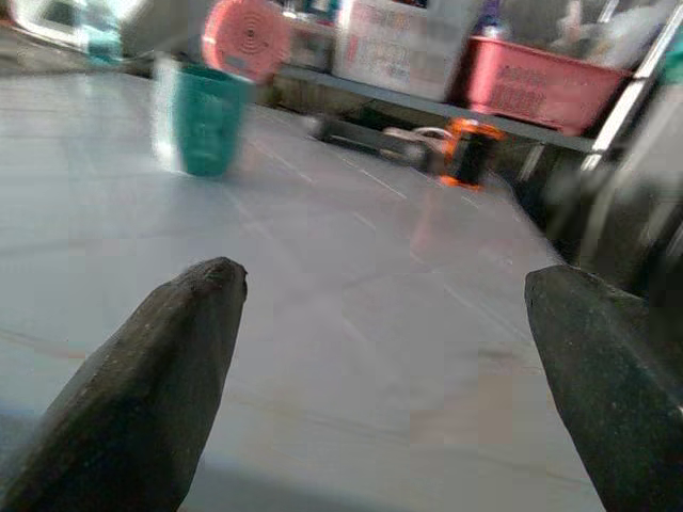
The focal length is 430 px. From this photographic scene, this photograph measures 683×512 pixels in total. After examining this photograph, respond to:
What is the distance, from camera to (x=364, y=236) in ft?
1.25

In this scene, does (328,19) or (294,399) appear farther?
(328,19)

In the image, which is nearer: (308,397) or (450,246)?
(308,397)

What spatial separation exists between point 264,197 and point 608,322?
359 millimetres

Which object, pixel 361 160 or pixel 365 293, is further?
pixel 361 160

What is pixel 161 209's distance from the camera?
0.33 meters

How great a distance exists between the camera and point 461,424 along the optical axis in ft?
0.67

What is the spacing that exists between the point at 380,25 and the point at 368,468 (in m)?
0.76

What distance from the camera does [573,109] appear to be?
0.79 m

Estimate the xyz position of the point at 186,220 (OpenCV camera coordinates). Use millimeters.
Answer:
(-120, -21, 328)

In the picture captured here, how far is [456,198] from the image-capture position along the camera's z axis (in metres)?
0.56

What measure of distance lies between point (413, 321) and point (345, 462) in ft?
0.39

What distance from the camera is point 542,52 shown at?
29.29 inches

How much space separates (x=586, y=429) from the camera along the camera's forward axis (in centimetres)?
7.7

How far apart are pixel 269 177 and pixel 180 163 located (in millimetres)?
94

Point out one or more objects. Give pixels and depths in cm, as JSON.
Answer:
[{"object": "red basket", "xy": [546, 82], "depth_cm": 77.0}]

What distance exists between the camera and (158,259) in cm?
27.0

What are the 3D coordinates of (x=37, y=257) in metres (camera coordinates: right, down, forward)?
(-0.173, 0.006, 0.242)
